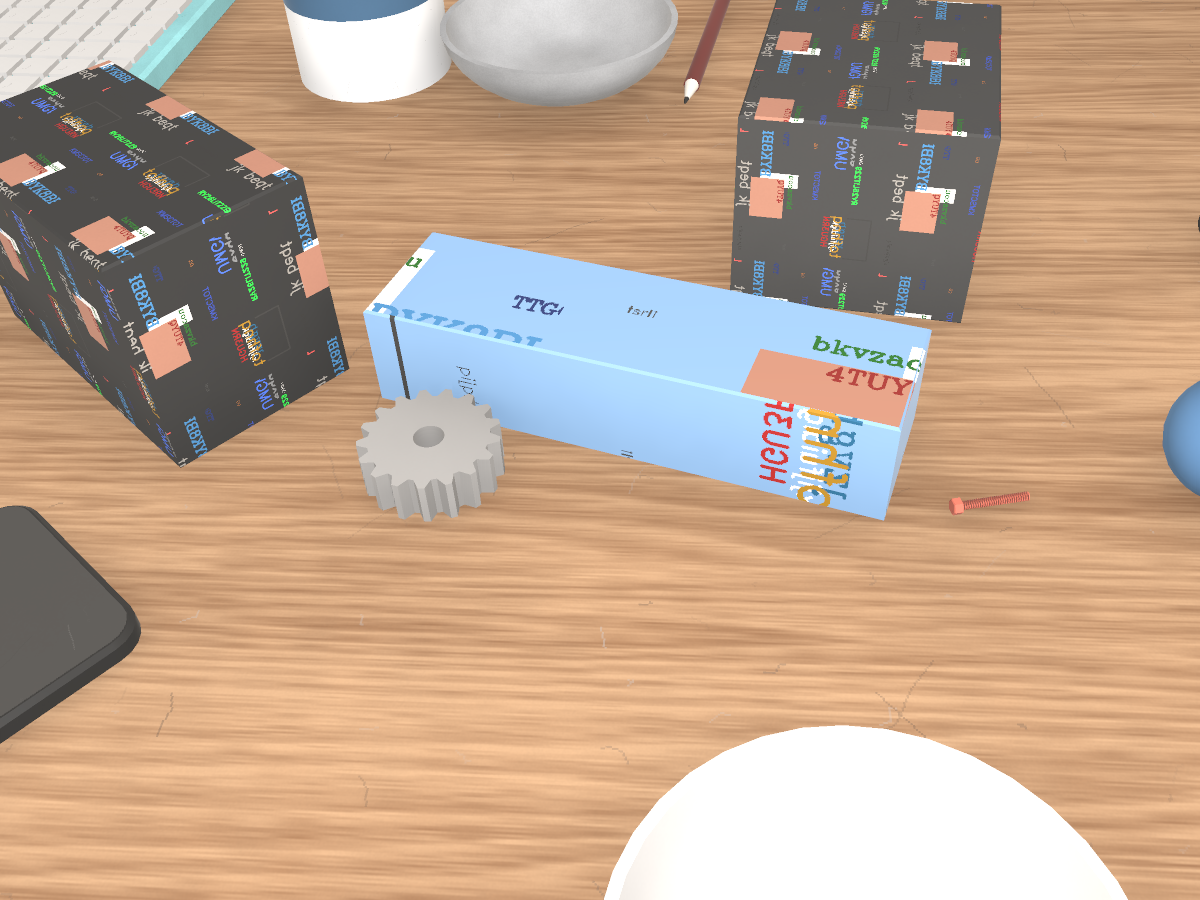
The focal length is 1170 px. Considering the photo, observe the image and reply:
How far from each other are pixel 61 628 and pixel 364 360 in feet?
0.463

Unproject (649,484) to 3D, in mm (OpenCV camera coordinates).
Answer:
(16, 11, 371)

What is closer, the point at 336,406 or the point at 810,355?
the point at 810,355

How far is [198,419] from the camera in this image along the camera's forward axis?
379 mm

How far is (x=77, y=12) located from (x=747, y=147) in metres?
0.411

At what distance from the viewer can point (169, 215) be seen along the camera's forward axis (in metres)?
0.349

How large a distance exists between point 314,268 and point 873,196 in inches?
7.44

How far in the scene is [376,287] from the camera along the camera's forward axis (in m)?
0.454

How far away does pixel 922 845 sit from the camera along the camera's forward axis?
26.8 cm

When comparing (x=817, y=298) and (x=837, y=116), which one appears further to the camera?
(x=817, y=298)

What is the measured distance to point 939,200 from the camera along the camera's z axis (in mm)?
391

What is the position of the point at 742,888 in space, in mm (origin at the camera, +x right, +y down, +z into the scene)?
(33, 100, 267)

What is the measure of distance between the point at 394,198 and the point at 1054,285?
0.885 feet

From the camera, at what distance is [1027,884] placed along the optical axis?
0.255 metres

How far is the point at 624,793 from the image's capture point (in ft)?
0.962

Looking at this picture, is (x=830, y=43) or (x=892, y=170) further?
(x=830, y=43)

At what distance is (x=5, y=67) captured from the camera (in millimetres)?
568

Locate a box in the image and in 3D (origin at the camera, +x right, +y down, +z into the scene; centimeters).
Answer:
(868, 155), at (8.9, -9.7, 38.6)
